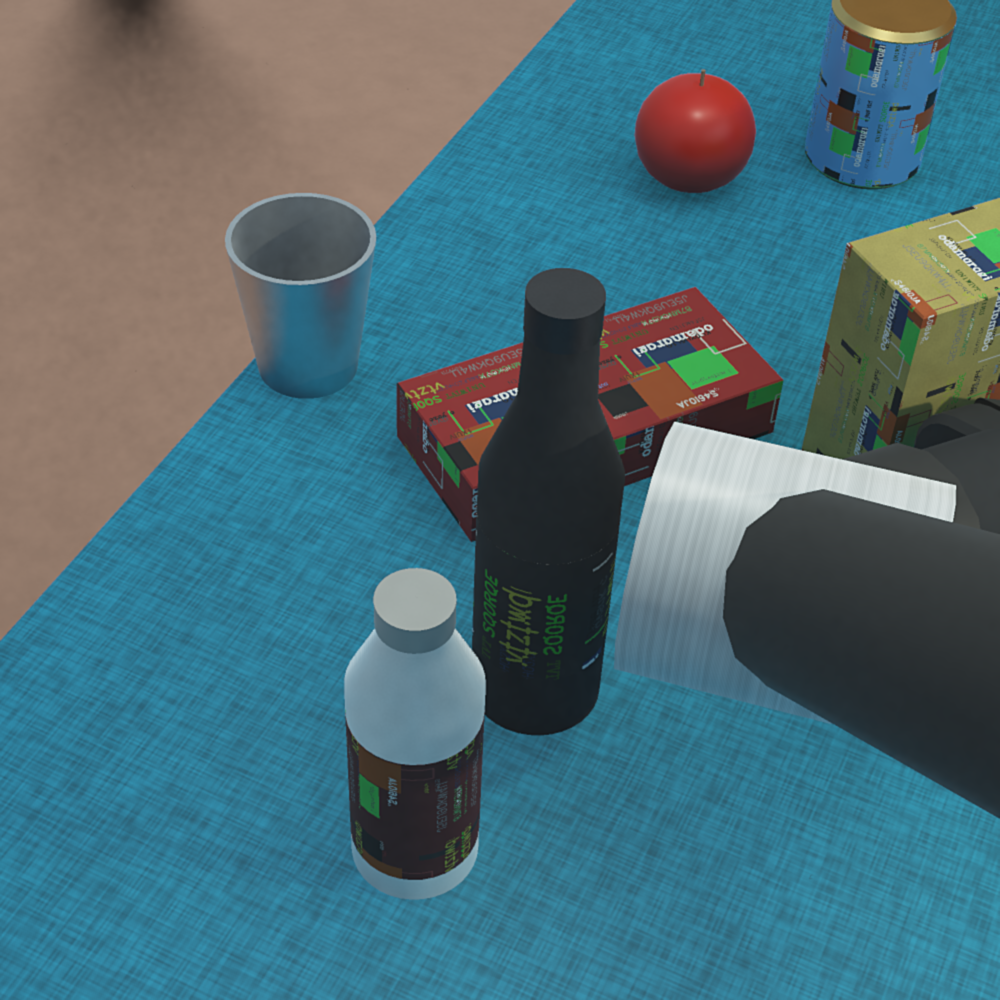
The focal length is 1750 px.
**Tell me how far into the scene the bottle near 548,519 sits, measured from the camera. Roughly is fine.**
0.69 meters

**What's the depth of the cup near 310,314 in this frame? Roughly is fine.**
0.89 meters

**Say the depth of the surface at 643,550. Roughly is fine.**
0.65 meters

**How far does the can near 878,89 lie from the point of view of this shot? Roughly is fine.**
1.04 meters

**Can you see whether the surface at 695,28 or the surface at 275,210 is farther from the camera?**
the surface at 695,28

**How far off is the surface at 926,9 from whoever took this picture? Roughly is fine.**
1.04 meters

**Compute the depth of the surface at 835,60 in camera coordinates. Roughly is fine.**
1.05 meters

